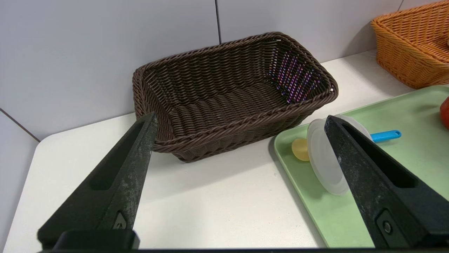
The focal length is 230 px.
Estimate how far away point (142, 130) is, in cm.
10.2
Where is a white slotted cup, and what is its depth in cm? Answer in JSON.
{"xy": [324, 158], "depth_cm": 31.7}
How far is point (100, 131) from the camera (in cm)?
45.7
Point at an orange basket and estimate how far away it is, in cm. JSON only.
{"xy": [414, 46], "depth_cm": 40.3}
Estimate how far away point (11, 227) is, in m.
0.345
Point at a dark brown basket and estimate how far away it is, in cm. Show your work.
Location: (231, 95)
Edge pixels: (220, 44), (249, 143)
Size in the image = √((249 − 220)² + (143 − 44)²) = 103 px
Physical size ≈ 19.2 cm
Distance from the camera = focal length × physical size ÷ size in the image = 230 × 19.2 ÷ 103 = 42.9 cm
